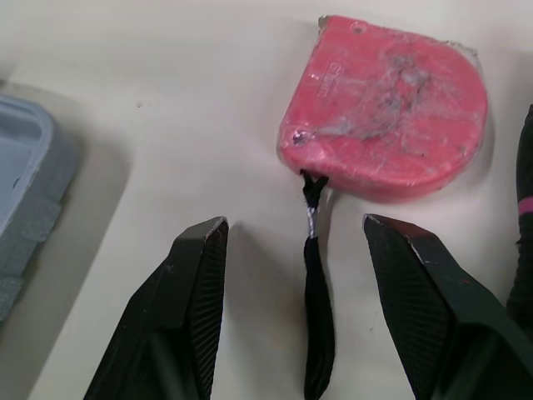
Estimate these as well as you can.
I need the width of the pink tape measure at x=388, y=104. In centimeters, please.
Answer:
5.8 centimeters
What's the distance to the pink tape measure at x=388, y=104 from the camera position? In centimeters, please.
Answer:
Roughly 10.1 centimeters from the viewpoint.
